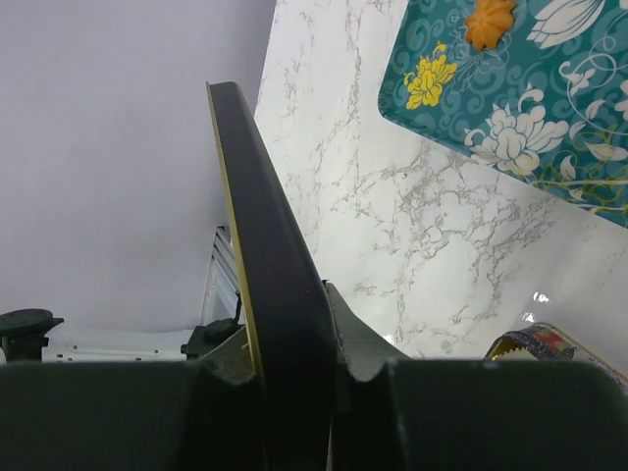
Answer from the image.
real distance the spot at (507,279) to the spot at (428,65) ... 22 centimetres
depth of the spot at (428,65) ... 37 centimetres
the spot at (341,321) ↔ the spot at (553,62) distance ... 29 centimetres
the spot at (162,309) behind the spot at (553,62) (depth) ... 61 centimetres
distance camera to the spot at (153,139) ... 69 centimetres
